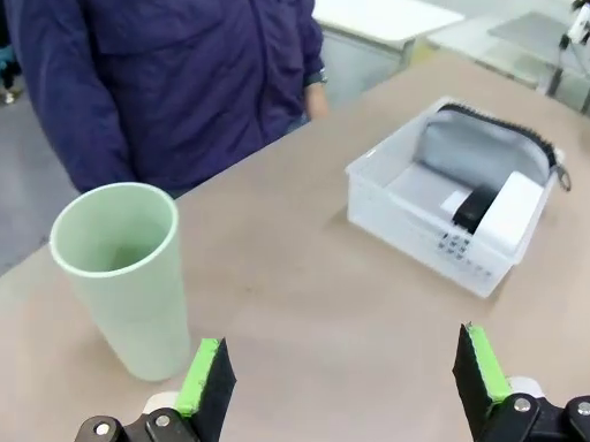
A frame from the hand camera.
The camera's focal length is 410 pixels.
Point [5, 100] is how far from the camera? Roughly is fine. Point [5, 100] sits about 276 centimeters away.
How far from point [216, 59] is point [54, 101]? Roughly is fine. Roughly 22 centimeters.
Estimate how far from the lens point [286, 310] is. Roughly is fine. It's 41 centimeters away.
